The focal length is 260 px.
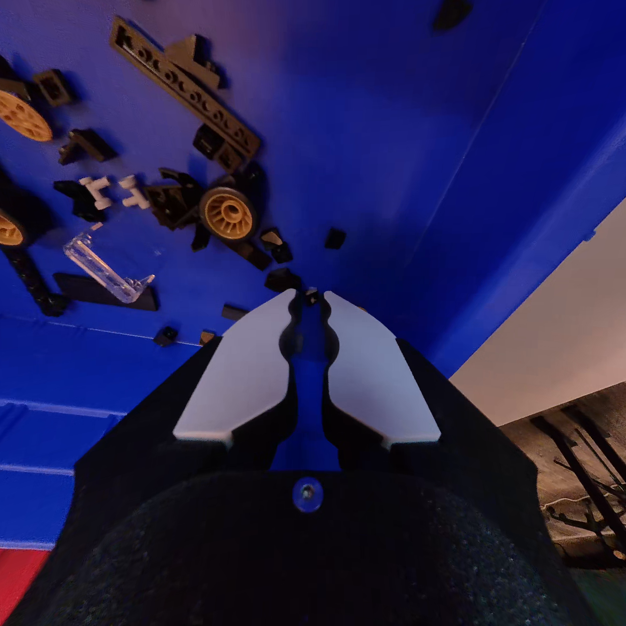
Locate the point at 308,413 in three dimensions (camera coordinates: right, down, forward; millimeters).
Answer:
(-2, 61, 159)

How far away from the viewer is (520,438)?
1.813 metres

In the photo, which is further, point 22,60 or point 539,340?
point 539,340

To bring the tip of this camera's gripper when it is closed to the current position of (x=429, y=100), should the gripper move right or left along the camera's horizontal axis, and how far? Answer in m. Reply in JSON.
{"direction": "right", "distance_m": 0.041}

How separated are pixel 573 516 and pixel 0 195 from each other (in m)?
4.494

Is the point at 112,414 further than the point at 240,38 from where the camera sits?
Yes

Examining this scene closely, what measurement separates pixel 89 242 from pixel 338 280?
12.0 cm

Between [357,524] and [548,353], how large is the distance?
0.199m

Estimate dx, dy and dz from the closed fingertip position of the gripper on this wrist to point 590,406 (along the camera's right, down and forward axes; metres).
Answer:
(1.645, 0.561, 1.413)

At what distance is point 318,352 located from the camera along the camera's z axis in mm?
178

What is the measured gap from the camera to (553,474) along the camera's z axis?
2171mm

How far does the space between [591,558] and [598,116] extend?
445.1cm

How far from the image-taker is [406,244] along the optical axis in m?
0.125

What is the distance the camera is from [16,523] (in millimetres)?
104

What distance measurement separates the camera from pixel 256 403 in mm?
70

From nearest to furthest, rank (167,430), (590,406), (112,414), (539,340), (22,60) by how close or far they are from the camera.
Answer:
(167,430), (22,60), (112,414), (539,340), (590,406)

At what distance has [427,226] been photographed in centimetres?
11.9

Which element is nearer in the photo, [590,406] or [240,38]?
[240,38]

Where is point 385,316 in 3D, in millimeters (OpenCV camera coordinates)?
(42, 2, 152)

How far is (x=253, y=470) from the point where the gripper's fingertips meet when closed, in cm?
9.8

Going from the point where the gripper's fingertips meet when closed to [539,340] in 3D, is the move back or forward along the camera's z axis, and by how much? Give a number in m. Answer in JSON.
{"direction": "forward", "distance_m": 0.024}

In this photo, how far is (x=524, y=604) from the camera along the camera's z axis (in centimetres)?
3.8

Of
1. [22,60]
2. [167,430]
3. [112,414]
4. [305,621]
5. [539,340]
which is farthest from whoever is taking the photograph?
[539,340]

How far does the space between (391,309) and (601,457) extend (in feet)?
9.295

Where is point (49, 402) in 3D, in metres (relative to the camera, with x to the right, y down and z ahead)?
(-0.133, 0.045, 0.133)

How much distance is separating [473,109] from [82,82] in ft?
0.438

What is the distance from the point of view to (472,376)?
0.194 meters
